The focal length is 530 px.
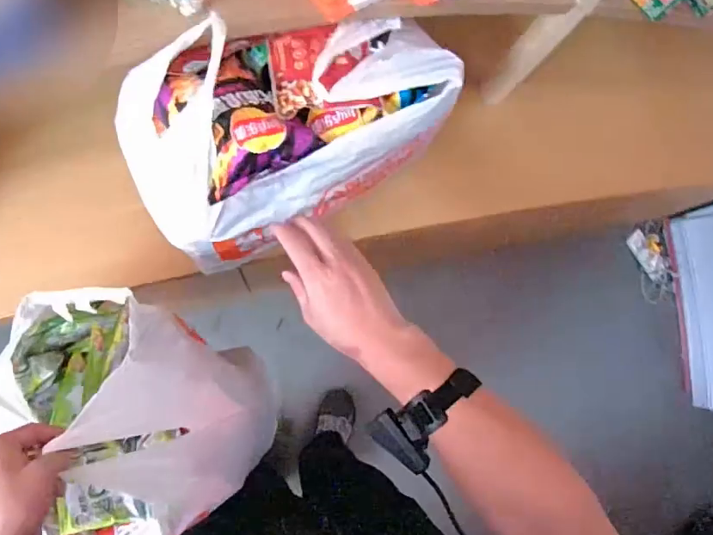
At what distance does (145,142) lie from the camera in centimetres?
50.5

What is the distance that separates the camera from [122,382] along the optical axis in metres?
0.499

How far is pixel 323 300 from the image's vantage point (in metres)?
0.485

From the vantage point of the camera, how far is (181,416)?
0.524m

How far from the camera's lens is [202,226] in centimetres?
53.2

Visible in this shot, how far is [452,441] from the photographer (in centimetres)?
45.0

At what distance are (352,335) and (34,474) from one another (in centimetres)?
31.2

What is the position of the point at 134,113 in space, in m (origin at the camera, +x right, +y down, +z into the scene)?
(-0.227, -0.166, 0.502)

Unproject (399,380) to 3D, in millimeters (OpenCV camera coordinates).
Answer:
(41, 103, 478)

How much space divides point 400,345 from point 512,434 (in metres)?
0.131

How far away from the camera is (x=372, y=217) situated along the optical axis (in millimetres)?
965

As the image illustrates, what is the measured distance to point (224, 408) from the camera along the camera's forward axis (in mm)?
563

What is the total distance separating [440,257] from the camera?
2.317 meters

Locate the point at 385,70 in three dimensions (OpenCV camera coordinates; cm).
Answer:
(3.3, -19.9, 50.8)
